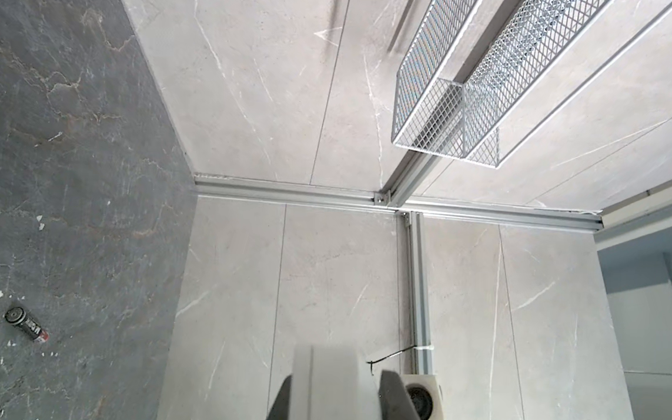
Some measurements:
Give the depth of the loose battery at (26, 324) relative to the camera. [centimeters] 28.7 cm
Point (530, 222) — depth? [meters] 0.943 m
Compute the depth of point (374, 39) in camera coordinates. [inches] 17.9 in
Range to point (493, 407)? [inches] 32.1 in
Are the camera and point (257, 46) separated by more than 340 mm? Yes
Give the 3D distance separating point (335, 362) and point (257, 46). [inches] 18.1 in
